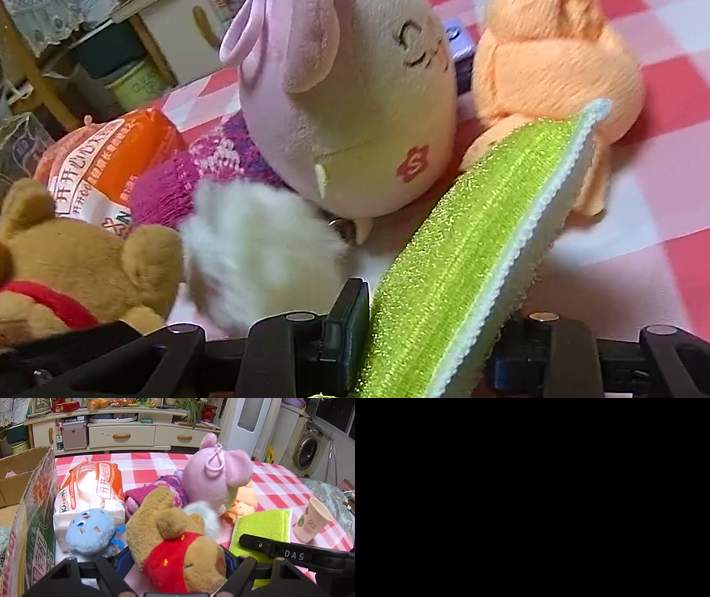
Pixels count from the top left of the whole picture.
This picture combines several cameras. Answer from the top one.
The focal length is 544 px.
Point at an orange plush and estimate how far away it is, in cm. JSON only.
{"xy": [552, 52], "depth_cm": 19.5}
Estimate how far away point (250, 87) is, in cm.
18.1
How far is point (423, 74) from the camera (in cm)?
18.8
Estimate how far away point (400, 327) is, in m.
0.101
